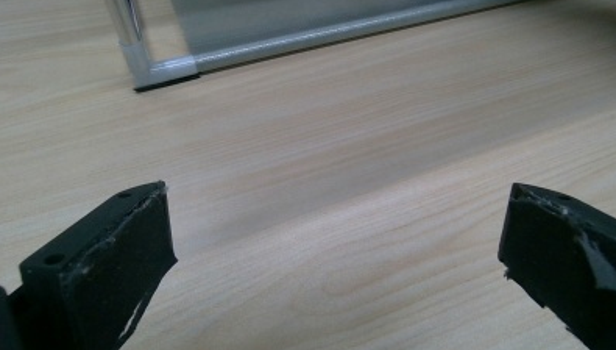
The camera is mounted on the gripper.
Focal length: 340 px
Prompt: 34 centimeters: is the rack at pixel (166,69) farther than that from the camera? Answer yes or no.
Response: no

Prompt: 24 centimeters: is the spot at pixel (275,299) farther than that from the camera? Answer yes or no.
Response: no

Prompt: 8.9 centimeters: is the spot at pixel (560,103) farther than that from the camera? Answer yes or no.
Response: yes

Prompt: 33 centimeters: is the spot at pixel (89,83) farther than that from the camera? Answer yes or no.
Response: no

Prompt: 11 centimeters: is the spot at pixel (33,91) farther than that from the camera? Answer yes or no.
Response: yes

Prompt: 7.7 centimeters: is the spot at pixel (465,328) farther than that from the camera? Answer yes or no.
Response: yes

